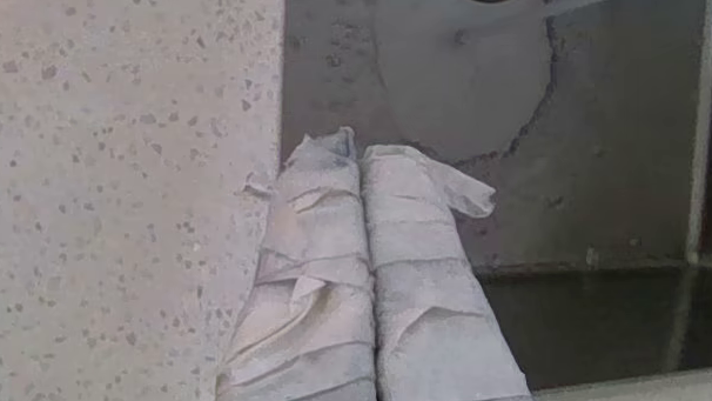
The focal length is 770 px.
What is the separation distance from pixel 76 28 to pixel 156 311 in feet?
0.34

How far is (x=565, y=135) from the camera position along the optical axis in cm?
64.4

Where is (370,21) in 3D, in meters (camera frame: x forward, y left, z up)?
(0.551, -0.010, 0.128)

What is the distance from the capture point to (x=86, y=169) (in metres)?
0.25

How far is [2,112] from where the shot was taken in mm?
238

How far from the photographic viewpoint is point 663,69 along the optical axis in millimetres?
685

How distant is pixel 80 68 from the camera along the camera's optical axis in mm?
249

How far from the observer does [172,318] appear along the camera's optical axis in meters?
0.27

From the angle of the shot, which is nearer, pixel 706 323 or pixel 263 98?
pixel 263 98

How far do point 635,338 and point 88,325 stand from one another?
0.34 m

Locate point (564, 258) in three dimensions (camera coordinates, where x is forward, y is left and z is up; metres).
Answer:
(0.651, -0.171, -0.047)

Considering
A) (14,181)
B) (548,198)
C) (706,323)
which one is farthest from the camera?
(548,198)

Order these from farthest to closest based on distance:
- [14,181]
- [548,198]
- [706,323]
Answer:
[548,198], [706,323], [14,181]

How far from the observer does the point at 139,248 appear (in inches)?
10.41

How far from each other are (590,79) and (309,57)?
10.02 inches

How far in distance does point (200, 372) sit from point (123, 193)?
0.239 feet

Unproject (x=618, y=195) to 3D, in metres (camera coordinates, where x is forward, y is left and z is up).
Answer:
(0.672, -0.221, 0.004)

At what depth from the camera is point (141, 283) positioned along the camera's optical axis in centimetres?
26.6

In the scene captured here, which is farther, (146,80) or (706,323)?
(706,323)

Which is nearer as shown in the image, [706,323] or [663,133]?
[706,323]

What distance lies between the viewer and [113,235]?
0.26 m

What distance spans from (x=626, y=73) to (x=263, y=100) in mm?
470
